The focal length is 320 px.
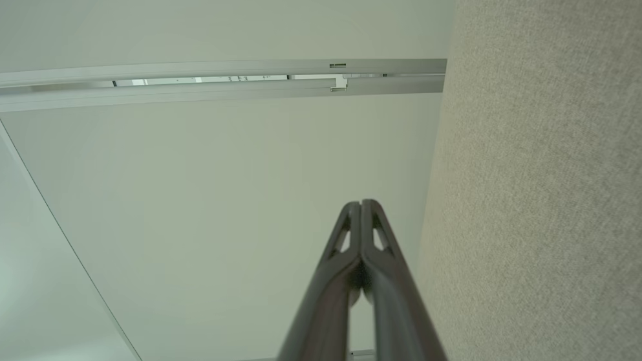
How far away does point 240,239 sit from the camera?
0.846m

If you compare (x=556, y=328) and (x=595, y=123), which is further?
(x=556, y=328)

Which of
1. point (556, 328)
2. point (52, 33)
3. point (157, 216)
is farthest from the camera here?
point (157, 216)

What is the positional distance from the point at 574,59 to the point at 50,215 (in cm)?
99.4

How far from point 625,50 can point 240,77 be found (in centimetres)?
63.2

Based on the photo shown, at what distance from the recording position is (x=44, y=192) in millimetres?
761

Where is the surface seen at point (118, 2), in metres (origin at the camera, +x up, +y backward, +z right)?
(0.322, -0.596, -0.366)

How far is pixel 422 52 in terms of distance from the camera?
62.9 centimetres

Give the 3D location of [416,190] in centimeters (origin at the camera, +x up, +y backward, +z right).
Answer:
(-2.7, -78.4, 23.9)

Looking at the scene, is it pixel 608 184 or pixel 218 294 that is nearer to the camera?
pixel 608 184

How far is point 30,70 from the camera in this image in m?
0.661

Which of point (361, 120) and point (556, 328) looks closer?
point (556, 328)

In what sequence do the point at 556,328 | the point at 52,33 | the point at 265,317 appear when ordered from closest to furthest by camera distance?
1. the point at 556,328
2. the point at 52,33
3. the point at 265,317

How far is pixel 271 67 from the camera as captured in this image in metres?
0.641

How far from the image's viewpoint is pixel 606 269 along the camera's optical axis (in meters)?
0.131

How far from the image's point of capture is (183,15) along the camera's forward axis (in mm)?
603

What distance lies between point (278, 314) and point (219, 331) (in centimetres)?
20.0

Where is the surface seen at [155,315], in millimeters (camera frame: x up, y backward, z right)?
(-399, -965, -487)

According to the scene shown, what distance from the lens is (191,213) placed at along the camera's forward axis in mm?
806

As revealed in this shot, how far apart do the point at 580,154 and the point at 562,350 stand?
0.110 metres

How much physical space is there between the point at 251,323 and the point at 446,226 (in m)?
0.863

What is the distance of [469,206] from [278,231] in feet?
2.047

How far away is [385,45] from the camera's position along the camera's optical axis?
0.622 metres
